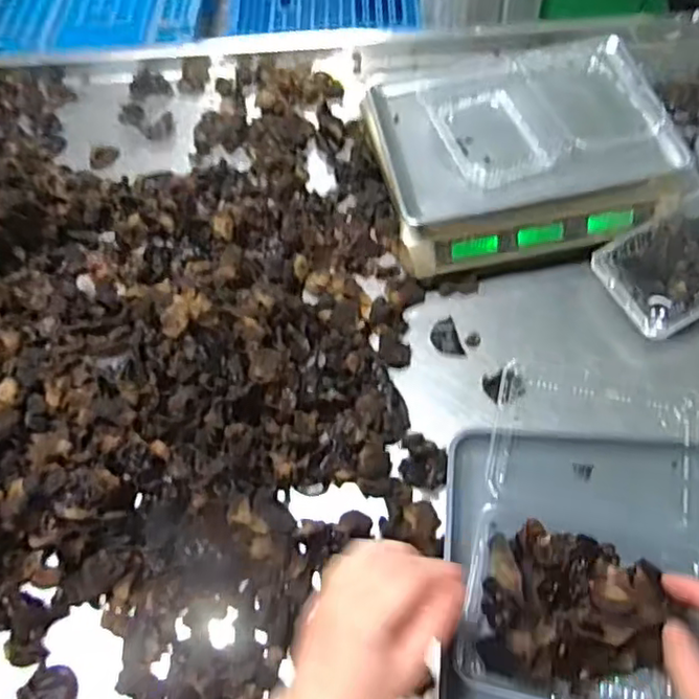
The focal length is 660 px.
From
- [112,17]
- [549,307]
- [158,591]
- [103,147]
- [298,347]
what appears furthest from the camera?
[112,17]

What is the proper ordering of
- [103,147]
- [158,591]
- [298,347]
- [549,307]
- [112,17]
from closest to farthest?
[158,591], [298,347], [549,307], [103,147], [112,17]

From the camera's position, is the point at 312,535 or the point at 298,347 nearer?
the point at 312,535

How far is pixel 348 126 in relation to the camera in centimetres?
98.1

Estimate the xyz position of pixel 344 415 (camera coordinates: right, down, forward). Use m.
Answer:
(-0.003, 0.072, 0.708)

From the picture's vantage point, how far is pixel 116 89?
1.07 meters

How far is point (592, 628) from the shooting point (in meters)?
0.44

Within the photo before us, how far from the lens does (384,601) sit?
0.37 metres

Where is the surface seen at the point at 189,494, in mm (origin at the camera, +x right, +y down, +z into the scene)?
(-158, 146, 672)

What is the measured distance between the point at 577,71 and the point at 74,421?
730mm

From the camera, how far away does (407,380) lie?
30.20 inches

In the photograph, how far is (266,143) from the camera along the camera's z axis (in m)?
0.95

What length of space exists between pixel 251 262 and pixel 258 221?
72 millimetres

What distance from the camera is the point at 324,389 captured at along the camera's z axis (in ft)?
2.30

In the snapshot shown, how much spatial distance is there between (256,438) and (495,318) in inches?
12.95

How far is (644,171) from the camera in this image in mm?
754

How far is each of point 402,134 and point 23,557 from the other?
63.0 cm

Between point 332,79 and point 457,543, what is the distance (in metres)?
0.78

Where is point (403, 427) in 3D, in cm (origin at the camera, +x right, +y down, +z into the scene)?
(6.1, 8.7, 72.2)

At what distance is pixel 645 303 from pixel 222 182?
574 millimetres

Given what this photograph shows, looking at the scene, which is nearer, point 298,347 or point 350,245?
point 298,347

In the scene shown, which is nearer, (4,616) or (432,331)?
(4,616)

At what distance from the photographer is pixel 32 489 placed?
65.3 centimetres
